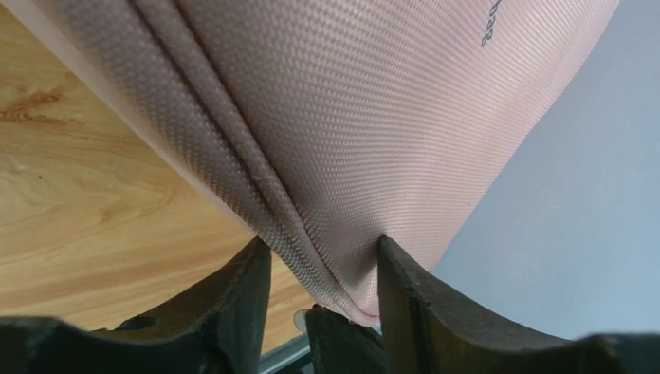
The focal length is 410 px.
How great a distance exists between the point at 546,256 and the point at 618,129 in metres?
0.174

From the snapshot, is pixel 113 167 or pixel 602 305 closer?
pixel 113 167

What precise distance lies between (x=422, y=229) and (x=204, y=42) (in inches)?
4.85

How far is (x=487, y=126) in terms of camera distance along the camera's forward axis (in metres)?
0.170

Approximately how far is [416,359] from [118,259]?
0.481 ft

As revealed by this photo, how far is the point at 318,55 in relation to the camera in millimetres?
87

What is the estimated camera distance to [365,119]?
0.352 feet

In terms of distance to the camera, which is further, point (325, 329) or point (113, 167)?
point (325, 329)

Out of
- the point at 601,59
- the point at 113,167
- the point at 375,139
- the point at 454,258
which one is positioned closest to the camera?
the point at 375,139

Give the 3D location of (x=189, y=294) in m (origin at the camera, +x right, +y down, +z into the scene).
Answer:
(-0.032, 0.024, 0.092)

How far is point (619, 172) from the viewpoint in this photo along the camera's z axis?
475mm

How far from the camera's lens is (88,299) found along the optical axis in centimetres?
17.9

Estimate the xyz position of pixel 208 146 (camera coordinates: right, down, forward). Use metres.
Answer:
(-0.024, -0.008, 0.082)

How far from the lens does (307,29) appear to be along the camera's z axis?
0.082 meters

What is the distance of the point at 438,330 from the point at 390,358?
5.3cm

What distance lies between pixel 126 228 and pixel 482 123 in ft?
0.509

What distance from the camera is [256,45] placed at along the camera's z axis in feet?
0.250

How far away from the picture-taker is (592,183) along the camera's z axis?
492mm

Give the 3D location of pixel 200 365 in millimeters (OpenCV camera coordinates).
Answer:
(-20, 28, 63)

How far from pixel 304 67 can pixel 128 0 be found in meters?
0.035

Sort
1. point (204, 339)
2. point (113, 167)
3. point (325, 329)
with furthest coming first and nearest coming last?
point (325, 329) → point (113, 167) → point (204, 339)

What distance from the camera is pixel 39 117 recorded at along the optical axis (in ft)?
0.427
